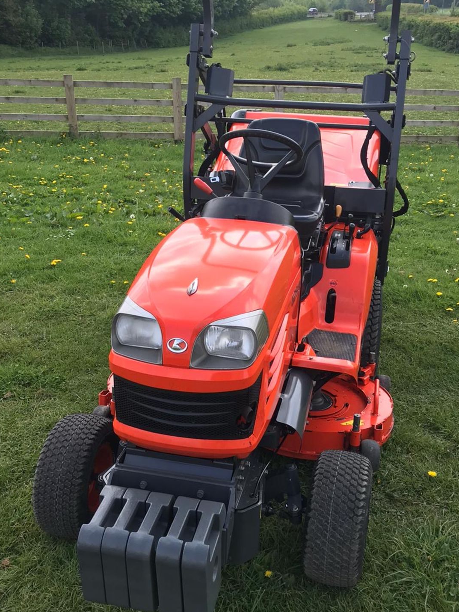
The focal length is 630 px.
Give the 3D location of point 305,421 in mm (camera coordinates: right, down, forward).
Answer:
(345, 520, 2844)

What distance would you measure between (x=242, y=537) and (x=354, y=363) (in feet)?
3.59

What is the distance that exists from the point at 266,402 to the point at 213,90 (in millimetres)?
2256

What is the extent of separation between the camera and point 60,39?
39.6 meters

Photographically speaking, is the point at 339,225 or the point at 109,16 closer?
the point at 339,225

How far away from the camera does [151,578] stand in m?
2.09

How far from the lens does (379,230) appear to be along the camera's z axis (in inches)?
161

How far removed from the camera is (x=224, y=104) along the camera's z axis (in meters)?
3.52

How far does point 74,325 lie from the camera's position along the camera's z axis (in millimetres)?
4793

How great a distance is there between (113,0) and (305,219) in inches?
1712

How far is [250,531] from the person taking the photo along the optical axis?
239 cm

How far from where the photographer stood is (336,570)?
2.48m

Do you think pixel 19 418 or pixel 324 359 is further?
pixel 19 418

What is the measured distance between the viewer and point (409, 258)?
6122 mm

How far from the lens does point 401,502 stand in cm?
312

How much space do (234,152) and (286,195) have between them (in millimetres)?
1236

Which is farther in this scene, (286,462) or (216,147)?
(216,147)

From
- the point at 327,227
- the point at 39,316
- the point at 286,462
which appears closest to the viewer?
the point at 286,462

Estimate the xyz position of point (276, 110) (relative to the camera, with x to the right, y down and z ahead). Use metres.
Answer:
(0.47, -1.94, 6.21)

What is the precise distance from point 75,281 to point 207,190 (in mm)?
2586

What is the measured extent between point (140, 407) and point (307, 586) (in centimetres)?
108

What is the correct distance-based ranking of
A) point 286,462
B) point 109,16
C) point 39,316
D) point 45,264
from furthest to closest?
point 109,16, point 45,264, point 39,316, point 286,462

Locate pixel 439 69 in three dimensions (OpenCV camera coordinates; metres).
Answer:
(8.53, -9.59, 25.01)
